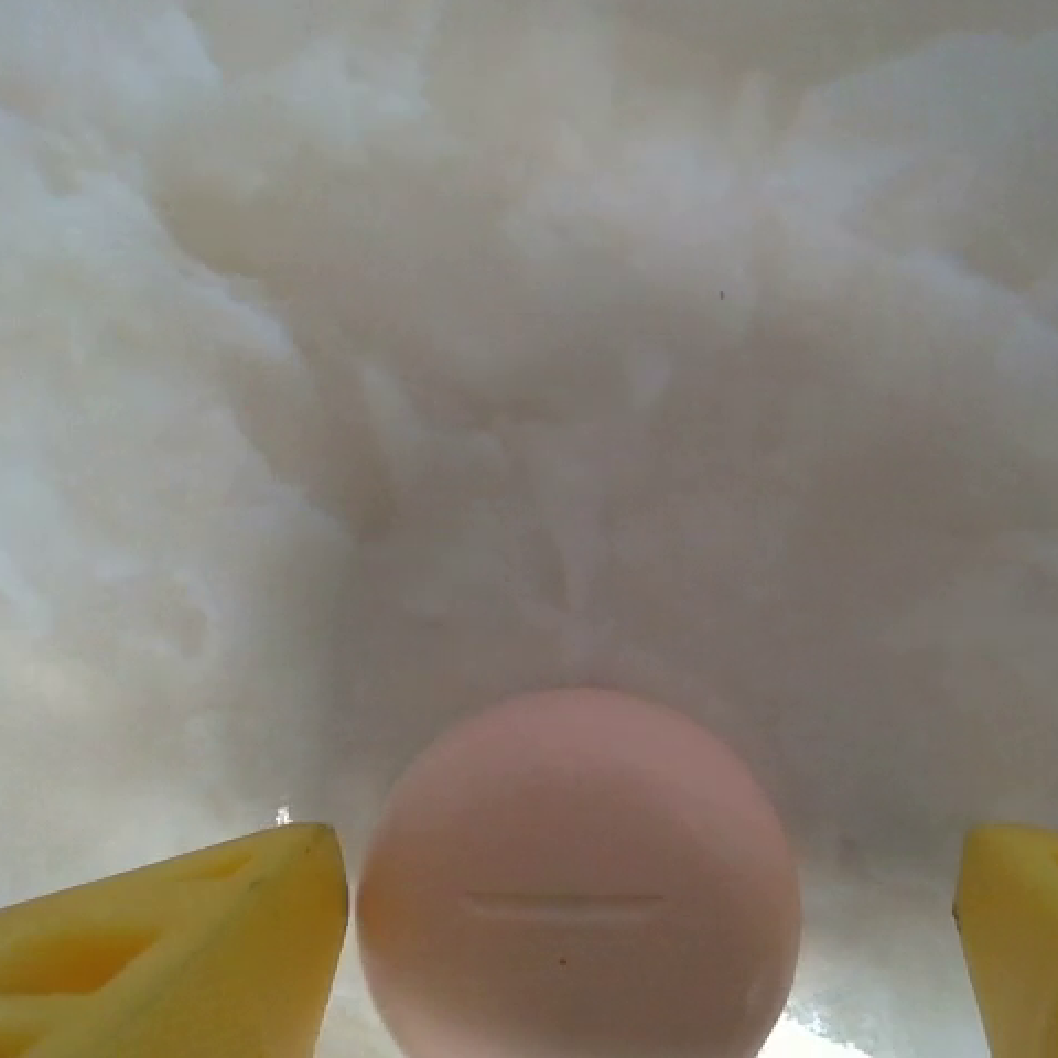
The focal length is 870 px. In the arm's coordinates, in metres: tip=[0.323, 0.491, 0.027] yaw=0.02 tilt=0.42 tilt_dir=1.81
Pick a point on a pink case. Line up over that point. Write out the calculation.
Pink case: pixel (583, 871)
Where the gripper would land: (652, 865)
Error right in the picture ≈ -0.007 m
Error up in the picture ≈ 0.000 m
Picture right, in the arm's axes = (cos(yaw), sin(yaw)) = (cos(0.02), sin(0.02)) = (1.000, 0.020)
Picture up, in the arm's axes = (-sin(yaw), cos(yaw)) = (-0.020, 1.000)
Move = error right × picture right + error up × picture up = -0.007 × (1.000, 0.020) + 0.000 × (-0.020, 1.000) = (-0.007, 0.000) m
Goal = tip + move = (0.323, 0.491) + (-0.007, 0.000) = (0.316, 0.491) m
Distance to move = √((-0.007)² + 0.000²) = 0.007 m
Lined up before the move (within 0.02 m)? 0.007 < 0.02, so yes
